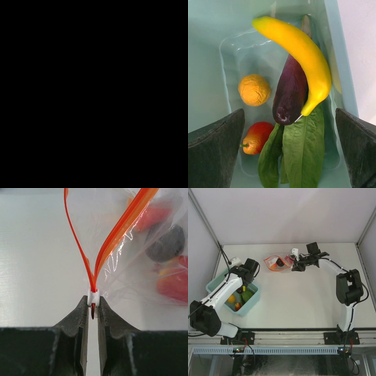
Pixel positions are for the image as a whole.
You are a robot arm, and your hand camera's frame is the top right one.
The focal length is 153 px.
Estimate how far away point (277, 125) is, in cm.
26.3
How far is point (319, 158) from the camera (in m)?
0.230
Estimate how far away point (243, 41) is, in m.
0.291
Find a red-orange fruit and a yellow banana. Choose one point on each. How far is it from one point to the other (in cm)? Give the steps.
Red-orange fruit: at (258, 137), depth ≈ 26.2 cm
Yellow banana: at (299, 50), depth ≈ 20.1 cm
Difference across the image ≈ 14.8 cm
Depth difference = 26.2 − 20.1 = 6.1 cm
Straight-line distance = √(difference across the image² + depth difference²) = √(14.8² + 6.1²) = 16.0 cm
